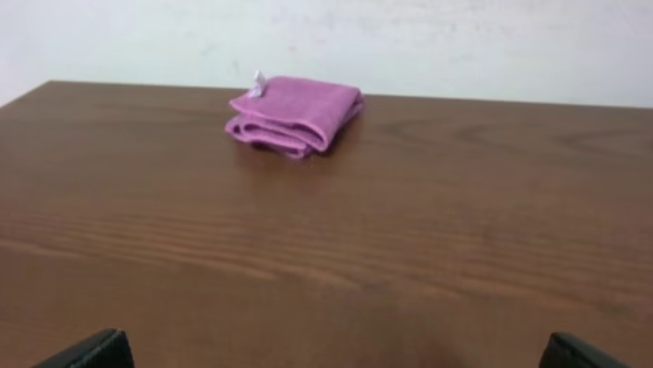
Query: Is the spot at (585, 186) located more distant from the camera compared to the spot at (55, 47)? (Y/N)
Result: N.
Query: how far away is the spot at (41, 114) from the camera in this shot
(Unit: centimetres)
Result: 59.1 cm.
Query: nearer the camera? the spot at (559, 311) or the spot at (62, 272)
Result: The spot at (559, 311).
